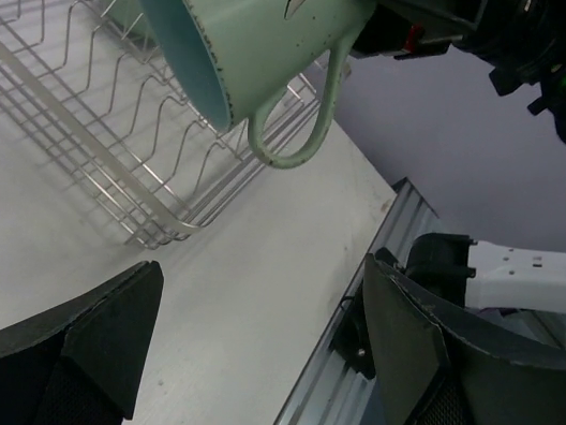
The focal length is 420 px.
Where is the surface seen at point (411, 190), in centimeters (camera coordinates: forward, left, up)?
(78.1, -23.9, 4.0)

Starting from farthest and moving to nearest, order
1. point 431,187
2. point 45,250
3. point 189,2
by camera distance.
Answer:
1. point 431,187
2. point 45,250
3. point 189,2

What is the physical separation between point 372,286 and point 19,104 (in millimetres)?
371

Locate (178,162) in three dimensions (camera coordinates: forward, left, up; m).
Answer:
(0.463, 0.116, 0.055)

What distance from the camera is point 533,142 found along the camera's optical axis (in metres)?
0.660

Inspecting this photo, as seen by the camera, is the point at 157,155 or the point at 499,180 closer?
the point at 157,155

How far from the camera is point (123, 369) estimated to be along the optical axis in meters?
0.117

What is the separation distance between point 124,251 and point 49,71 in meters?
0.202

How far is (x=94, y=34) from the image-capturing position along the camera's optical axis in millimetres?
481

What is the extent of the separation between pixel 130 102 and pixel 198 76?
26.5 cm

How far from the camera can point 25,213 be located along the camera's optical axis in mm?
354

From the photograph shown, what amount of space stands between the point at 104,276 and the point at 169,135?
0.612ft

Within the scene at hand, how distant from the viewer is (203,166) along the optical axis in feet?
1.595

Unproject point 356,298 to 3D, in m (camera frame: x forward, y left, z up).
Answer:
(0.538, -0.095, -0.112)

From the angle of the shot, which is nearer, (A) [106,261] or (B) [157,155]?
(A) [106,261]

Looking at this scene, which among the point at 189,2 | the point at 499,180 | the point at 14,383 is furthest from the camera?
the point at 499,180

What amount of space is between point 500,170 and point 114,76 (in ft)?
2.004

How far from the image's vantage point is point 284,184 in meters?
0.576

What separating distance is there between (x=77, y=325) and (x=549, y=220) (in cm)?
79.6

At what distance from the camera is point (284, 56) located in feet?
0.656

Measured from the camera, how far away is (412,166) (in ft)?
2.549

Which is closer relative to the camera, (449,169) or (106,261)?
(106,261)

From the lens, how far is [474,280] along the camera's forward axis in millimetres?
435
